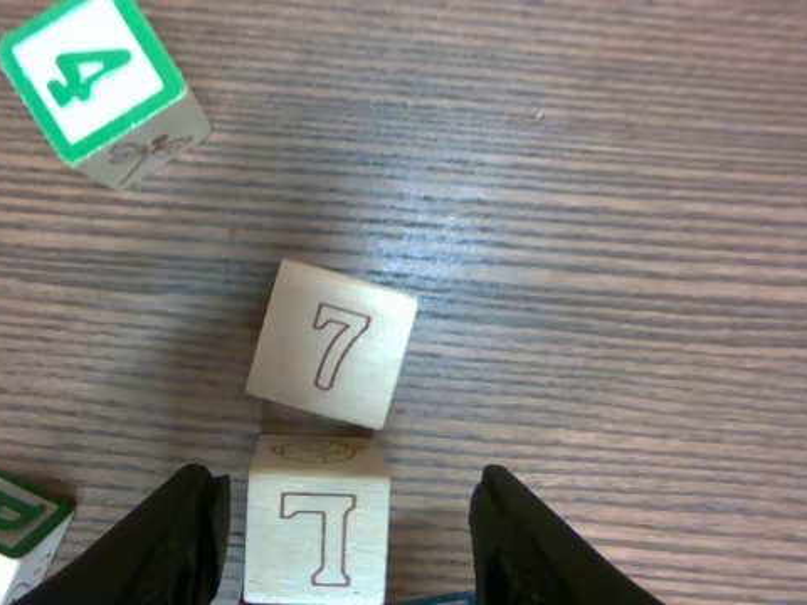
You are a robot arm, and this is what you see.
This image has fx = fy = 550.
Query: Which side of the green-lettered cube seen at (88, 66) is the pale wooden cube seen at (338, 321) on, right or left?
Result: right
Query: When laying out callouts, which side of the green-lettered cube seen at (88, 66), right or left, is farther from the gripper?
Result: left
Query: Which of the green-lettered cube seen at (88, 66) or the pale wooden cube seen at (338, 321) would a wiper moving upward from the image's bottom border reach sooner?
Result: the pale wooden cube
